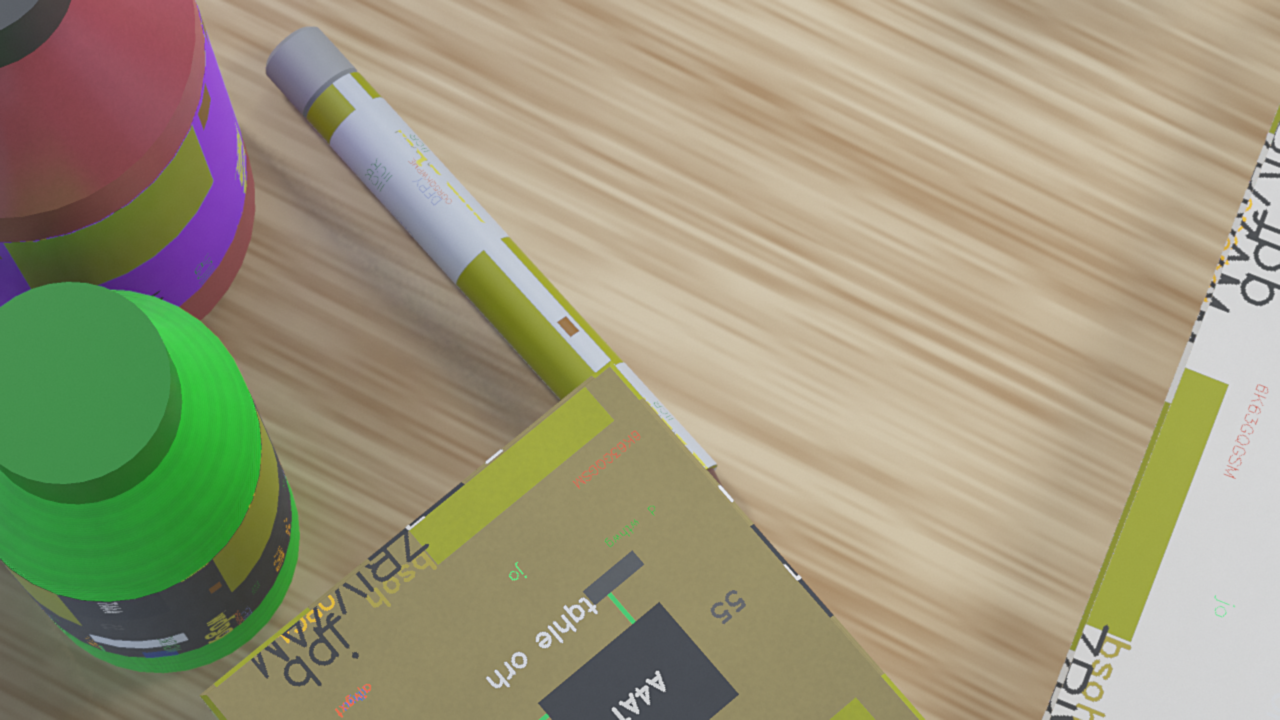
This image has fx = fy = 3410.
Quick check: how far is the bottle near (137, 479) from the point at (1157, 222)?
Somewhere around 8.0 inches.

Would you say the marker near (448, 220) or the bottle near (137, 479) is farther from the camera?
The marker is farther.

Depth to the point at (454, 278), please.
23.4 inches from the camera.

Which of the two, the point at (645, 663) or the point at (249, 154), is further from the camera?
Farther: the point at (249, 154)

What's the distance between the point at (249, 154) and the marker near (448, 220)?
Straight line: 1.7 inches.

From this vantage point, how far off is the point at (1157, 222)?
I'd estimate 23.9 inches.

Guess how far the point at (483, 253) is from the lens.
The point at (483, 253) sits about 23.3 inches away.

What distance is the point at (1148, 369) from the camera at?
Its depth is about 23.6 inches.

